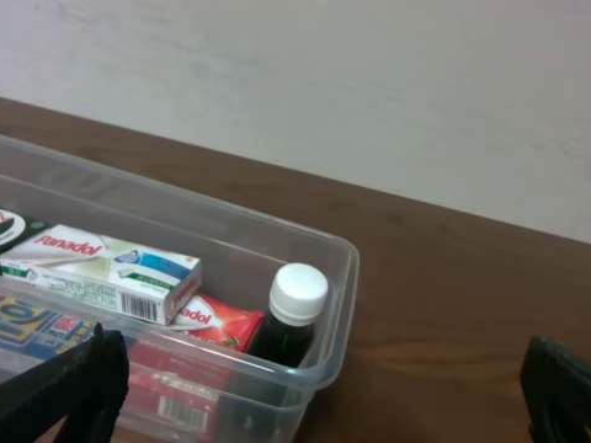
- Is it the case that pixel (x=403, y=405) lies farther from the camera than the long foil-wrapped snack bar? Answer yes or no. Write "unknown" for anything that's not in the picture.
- unknown
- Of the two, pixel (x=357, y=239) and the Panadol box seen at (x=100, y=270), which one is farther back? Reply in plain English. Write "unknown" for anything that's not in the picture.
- Checking pixel (x=357, y=239) against the Panadol box seen at (x=100, y=270), the farther from the camera turns out to be pixel (x=357, y=239).
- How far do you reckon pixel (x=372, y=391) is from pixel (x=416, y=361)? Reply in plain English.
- The actual distance between pixel (x=372, y=391) and pixel (x=416, y=361) is close to 5.7 cm.
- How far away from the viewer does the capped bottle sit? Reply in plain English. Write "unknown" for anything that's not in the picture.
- The capped bottle lies at roughly 22.0 cm from the camera.
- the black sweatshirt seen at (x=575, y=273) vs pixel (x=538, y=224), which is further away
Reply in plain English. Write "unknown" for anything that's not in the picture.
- unknown
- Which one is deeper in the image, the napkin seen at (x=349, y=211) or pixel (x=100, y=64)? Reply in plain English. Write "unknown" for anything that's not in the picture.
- unknown
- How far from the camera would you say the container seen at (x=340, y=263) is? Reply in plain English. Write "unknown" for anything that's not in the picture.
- The container seen at (x=340, y=263) sits 28.3 cm from the camera.
